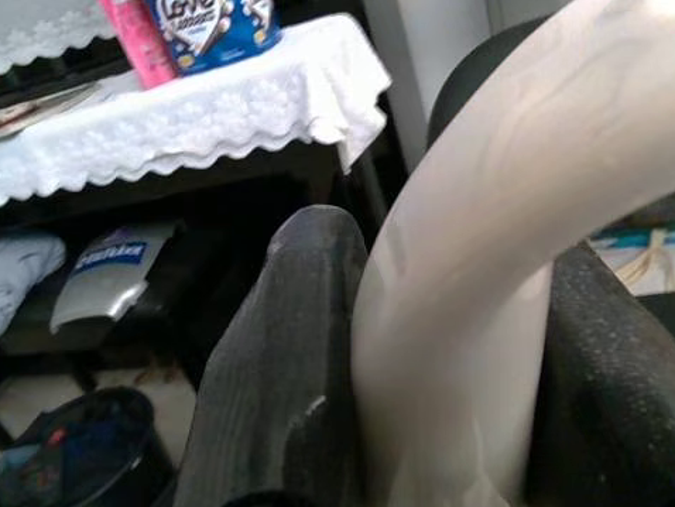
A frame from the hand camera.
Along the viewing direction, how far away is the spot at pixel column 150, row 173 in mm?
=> 855
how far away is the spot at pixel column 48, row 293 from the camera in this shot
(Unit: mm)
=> 1045
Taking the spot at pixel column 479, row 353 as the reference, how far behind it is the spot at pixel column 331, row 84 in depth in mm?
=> 674
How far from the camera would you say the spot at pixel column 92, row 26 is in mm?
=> 1064
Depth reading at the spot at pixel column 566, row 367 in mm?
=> 59
